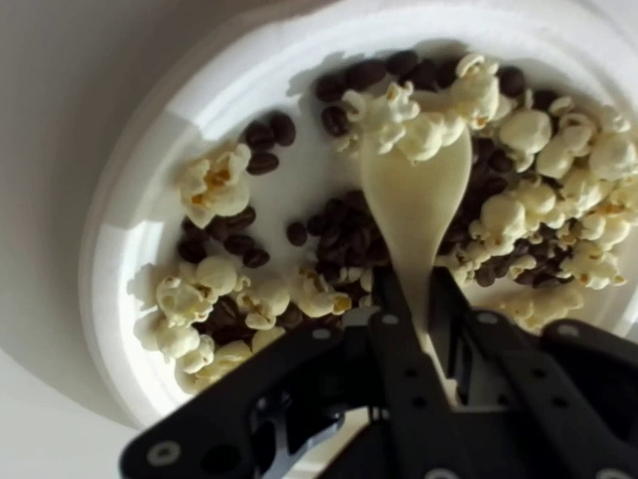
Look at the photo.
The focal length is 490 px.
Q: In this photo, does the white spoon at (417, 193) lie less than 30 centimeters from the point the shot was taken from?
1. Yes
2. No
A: 1.
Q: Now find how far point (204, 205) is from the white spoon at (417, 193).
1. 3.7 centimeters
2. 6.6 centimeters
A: 2.
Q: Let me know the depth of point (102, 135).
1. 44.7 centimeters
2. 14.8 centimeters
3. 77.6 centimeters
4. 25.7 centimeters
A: 2.
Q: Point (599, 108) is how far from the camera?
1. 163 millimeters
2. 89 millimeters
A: 1.
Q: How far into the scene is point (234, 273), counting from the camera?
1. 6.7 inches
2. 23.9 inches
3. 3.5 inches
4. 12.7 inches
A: 1.
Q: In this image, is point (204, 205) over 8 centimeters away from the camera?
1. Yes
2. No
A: 1.
